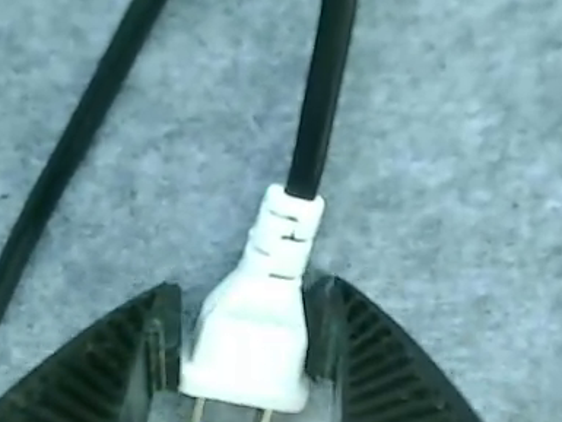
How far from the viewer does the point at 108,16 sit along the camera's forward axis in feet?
0.325

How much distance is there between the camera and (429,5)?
0.333ft

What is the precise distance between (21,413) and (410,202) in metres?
0.069

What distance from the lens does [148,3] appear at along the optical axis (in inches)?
3.80

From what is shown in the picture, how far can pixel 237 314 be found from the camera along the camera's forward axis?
0.361 ft

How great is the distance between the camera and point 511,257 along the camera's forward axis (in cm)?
11.9

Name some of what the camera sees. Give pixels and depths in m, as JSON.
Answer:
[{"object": "white two-prong plug", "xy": [256, 340], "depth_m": 0.111}]

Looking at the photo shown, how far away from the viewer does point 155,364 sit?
0.108m

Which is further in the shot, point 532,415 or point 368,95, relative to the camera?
point 532,415

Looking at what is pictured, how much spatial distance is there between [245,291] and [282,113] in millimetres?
30

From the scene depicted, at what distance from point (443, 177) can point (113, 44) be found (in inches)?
2.29

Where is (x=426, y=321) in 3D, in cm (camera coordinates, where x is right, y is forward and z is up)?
(2.7, 12.4, -2.0)

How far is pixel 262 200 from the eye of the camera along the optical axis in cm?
11.2

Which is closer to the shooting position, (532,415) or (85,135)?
(85,135)

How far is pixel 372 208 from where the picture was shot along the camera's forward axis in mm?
114

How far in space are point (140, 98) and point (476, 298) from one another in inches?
2.72

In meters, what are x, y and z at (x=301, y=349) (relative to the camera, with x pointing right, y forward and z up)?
(0.003, 0.113, -0.024)
